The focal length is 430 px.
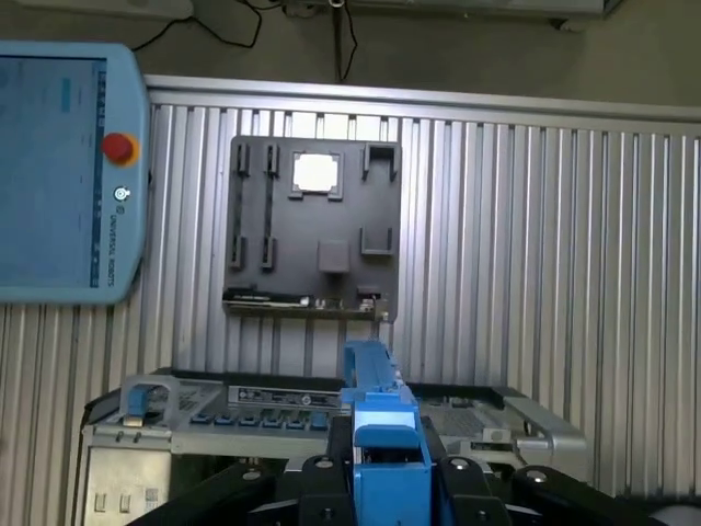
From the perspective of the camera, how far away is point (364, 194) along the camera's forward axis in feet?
1.698

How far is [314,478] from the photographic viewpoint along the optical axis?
9.4 centimetres

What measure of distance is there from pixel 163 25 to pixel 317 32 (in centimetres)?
48.6

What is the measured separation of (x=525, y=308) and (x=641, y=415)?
0.643ft

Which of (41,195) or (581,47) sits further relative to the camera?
(581,47)

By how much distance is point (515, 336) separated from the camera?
52.2cm

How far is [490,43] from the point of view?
1.379 meters

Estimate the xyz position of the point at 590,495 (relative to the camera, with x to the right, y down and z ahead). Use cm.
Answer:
(5.0, 4.8, 8.9)

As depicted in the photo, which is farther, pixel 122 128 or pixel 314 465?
pixel 122 128

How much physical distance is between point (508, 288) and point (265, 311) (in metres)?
0.294

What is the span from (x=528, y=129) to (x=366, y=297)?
0.962ft

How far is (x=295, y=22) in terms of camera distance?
1.370 meters

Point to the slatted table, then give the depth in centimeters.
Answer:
(526, 242), 52.8 centimeters

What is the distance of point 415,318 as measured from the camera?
521mm

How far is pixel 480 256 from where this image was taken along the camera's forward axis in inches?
20.64

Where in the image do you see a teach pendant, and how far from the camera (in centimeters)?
[66, 176], 48.3 centimeters

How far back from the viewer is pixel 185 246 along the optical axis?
51.6 cm

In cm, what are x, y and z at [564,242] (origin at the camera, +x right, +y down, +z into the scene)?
(26.4, -3.1, 52.8)

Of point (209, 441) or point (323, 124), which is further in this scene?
point (323, 124)
